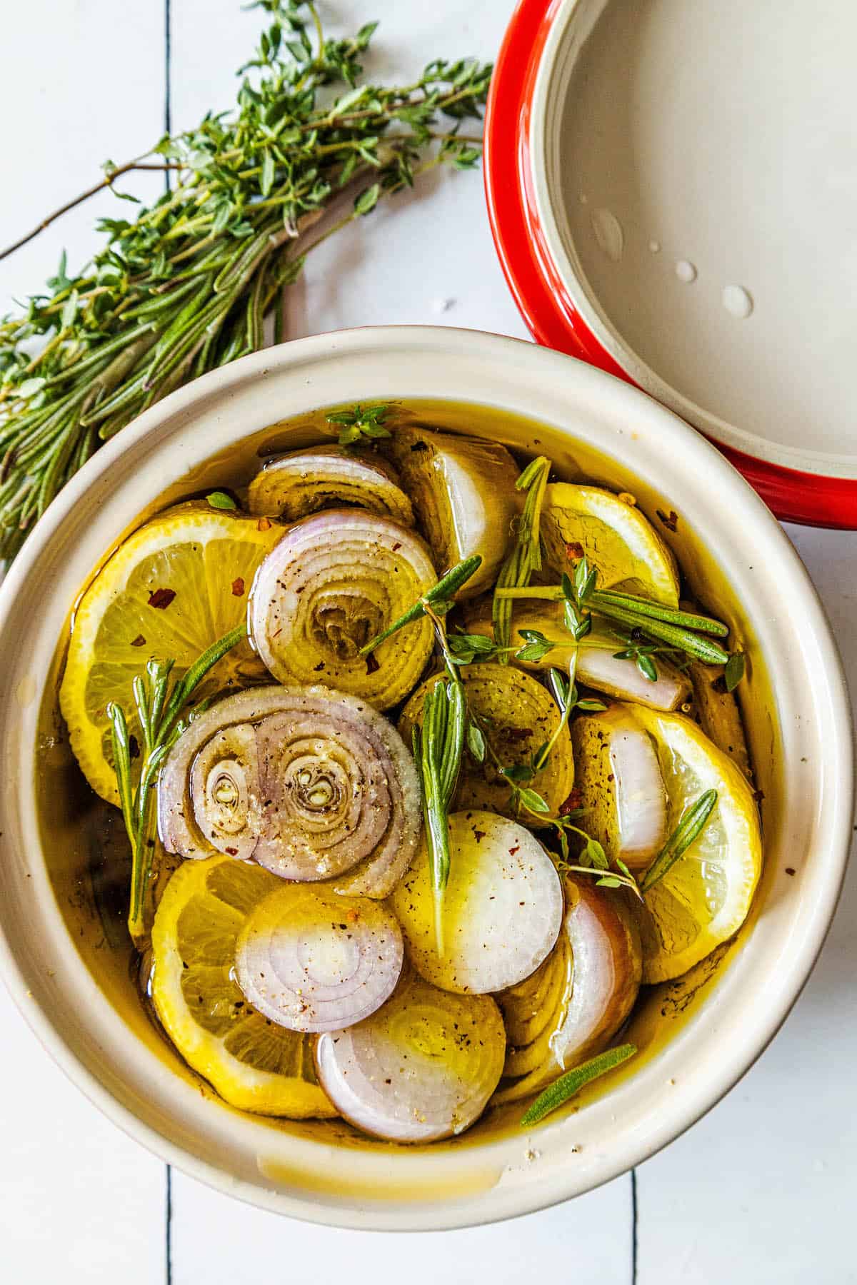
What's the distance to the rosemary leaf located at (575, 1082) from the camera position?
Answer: 272mm
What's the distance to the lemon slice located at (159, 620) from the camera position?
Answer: 280mm
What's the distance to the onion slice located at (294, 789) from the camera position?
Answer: 274mm
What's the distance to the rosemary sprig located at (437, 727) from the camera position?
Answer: 270mm
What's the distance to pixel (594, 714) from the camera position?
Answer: 286mm
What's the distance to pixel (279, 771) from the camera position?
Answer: 274mm
